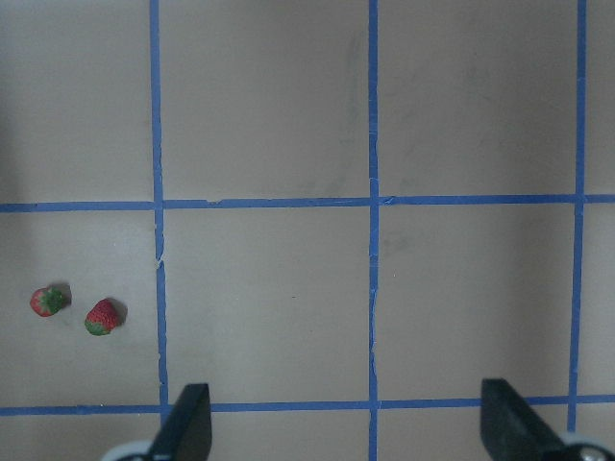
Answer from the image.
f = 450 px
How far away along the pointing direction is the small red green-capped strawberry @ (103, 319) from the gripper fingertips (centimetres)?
31.6cm more.
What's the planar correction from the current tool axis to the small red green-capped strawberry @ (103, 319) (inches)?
It's 9.4in to the left and 2.8in down.
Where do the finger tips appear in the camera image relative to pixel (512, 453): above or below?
The finger tips appear above pixel (512, 453) in the camera image.
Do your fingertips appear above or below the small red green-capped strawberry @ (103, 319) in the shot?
The fingertips appear below the small red green-capped strawberry @ (103, 319) in the shot.
